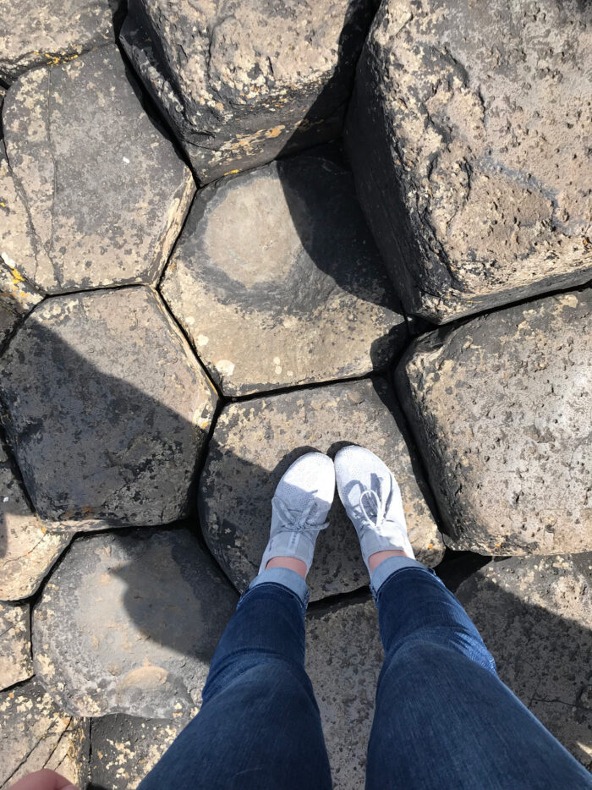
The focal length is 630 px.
(1) From the camera's point of view, is the spot at pixel (84, 576) more than 740 millimeters away?
A: Yes
B: No
Solution: A: Yes
(2) What is the distance between the camera and the white sneaker at pixel (372, 501)?
A: 607 millimeters
B: 1043 millimeters
Solution: B: 1043 millimeters
(3) What's the distance to the spot at pixel (159, 576) from the camera position?
A: 3622 millimeters
B: 2044 millimeters
C: 1154 millimeters
Solution: C: 1154 millimeters
(4) Tell me how far into the scene the spot at pixel (251, 532) sits, measured from the camera.
A: 1100 millimeters
B: 1623 millimeters
Solution: A: 1100 millimeters
(5) Can you measure the spot at pixel (84, 576) to the white sneaker at pixel (372, 501)?
A: 552 millimeters
B: 289 millimeters
C: 151 millimeters
Solution: A: 552 millimeters
(6) For this image, determine the depth of the spot at pixel (213, 229).
A: 1121 millimeters
B: 207 millimeters
C: 638 millimeters
D: 363 millimeters
Solution: A: 1121 millimeters
(7) Please estimate how far the spot at pixel (159, 576) lies from the spot at pixel (213, 229).
A: 635 millimeters
B: 1244 millimeters
Solution: A: 635 millimeters
